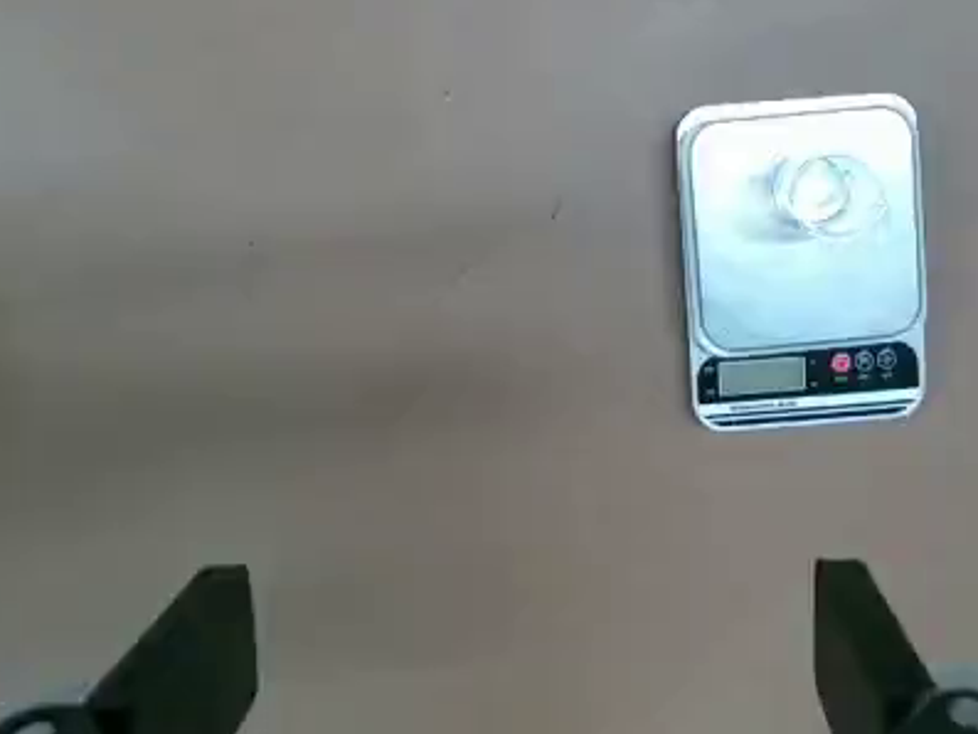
**sideways move needed to align with the measuring cup at pixel (814, 190) in inches?**
5 in right

**Looking at this frame, how far are the fingertips from the white electronic scale at pixel (799, 262) in inches?**
17 in

**what's the forward distance to the measuring cup at pixel (814, 190) from the fingertips along the gripper's pointing direction
(in inches)**
16 in

